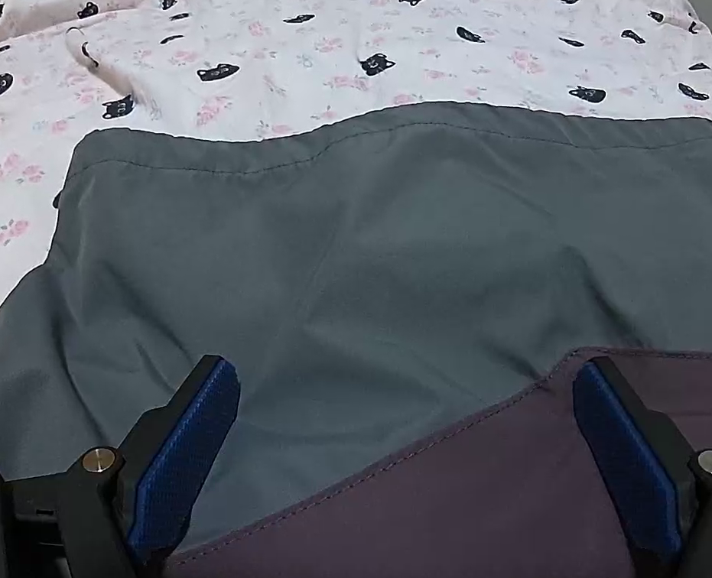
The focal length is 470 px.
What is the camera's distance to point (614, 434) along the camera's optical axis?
0.079m

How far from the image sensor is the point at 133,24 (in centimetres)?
46.8

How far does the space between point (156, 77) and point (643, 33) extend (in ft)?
1.948

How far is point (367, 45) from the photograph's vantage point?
35.6cm

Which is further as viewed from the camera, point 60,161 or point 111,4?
point 111,4

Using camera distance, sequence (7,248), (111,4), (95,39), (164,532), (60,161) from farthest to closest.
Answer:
(111,4)
(95,39)
(60,161)
(7,248)
(164,532)

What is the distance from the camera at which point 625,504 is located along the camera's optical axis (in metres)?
0.070

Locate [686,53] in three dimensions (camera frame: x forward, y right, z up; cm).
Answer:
(43.4, 42.0, 29.2)

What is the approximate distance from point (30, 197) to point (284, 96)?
0.566 ft

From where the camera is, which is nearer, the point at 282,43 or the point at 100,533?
the point at 100,533

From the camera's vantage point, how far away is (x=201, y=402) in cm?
9.3

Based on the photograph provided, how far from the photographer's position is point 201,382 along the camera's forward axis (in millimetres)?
98

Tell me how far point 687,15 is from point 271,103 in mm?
797

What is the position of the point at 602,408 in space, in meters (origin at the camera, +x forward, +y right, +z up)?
(0.085, 0.050, -0.026)

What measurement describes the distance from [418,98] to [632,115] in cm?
16.6

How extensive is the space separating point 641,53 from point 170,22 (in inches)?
21.69

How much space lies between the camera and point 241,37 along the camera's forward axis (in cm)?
38.4

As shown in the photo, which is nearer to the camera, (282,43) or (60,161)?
(60,161)

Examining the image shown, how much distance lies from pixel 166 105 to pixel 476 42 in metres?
0.274

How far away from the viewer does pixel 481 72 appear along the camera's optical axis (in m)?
0.320

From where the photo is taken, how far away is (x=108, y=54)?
0.374 m

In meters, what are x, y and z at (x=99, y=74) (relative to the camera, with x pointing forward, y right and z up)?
(0.338, -0.232, 0.180)

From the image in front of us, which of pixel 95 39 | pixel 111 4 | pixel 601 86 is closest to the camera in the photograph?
pixel 601 86
